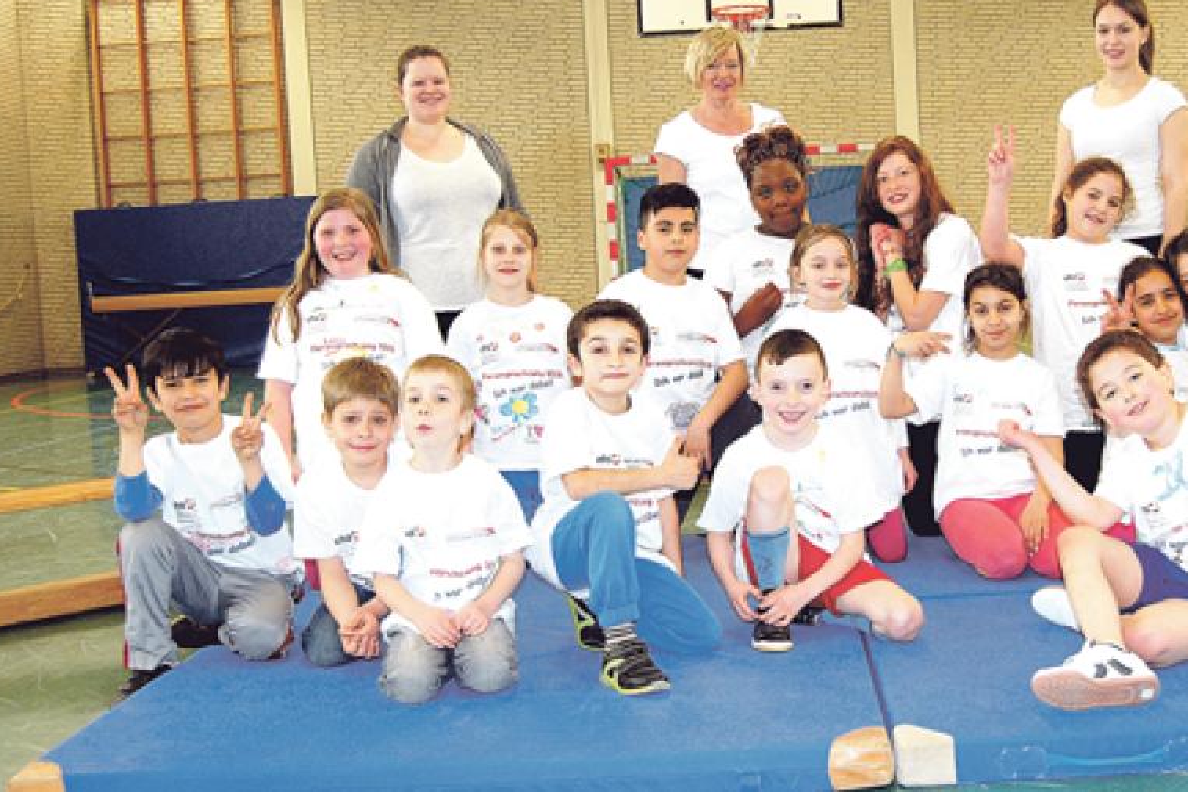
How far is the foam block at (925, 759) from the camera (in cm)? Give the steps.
Edge pixels: (894, 755), (956, 755)
Real size ≈ 12.5 cm
Size in pixels = 956 - 894 = 62 px
Focal length ≈ 1260 px
Distance = focal length × real size / size in pixels = 1260 × 12.5 / 62 = 254.0 cm
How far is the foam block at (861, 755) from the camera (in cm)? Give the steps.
Edge pixels: (827, 759), (894, 759)
Real size ≈ 13.7 cm
Size in pixels = 894 - 827 = 67 px
Distance = focal length × real size / size in pixels = 1260 × 13.7 / 67 = 257.6 cm
